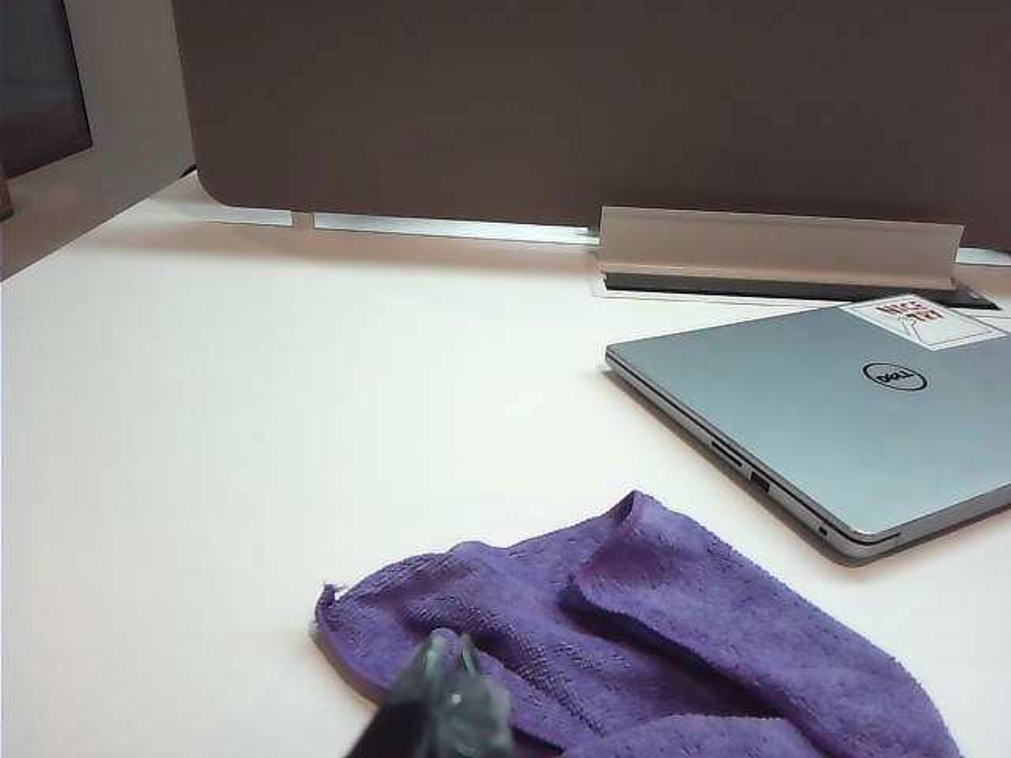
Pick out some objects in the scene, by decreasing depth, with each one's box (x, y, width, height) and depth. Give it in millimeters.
1. dark brown desk divider: [174, 0, 837, 248], 705 mm
2. silver dell laptop: [607, 295, 404, 264], 432 mm
3. purple cloth: [316, 493, 643, 265], 290 mm

